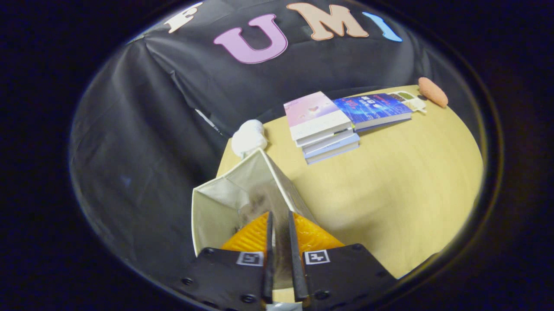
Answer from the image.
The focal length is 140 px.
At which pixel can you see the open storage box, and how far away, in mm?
225,194, 292 mm
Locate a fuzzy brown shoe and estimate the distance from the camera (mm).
not in frame
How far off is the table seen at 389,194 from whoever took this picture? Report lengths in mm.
about 245 mm
